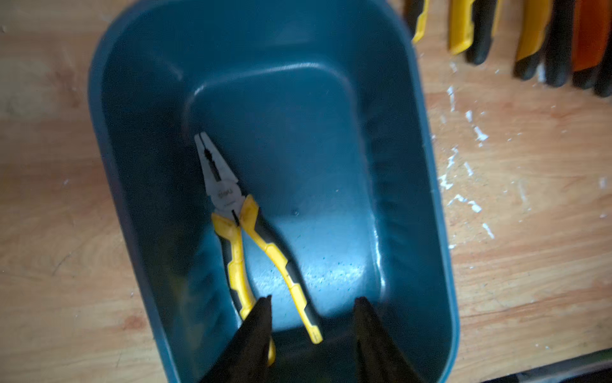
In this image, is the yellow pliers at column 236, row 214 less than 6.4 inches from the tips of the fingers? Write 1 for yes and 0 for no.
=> 1
